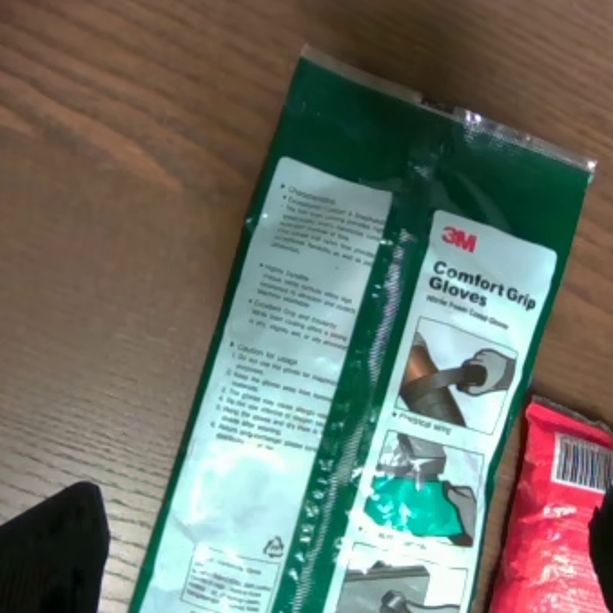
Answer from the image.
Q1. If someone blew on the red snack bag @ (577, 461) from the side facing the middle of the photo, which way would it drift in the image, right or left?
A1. right

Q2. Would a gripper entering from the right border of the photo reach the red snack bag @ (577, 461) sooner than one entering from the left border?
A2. yes

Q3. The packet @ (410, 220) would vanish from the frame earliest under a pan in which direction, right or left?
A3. left

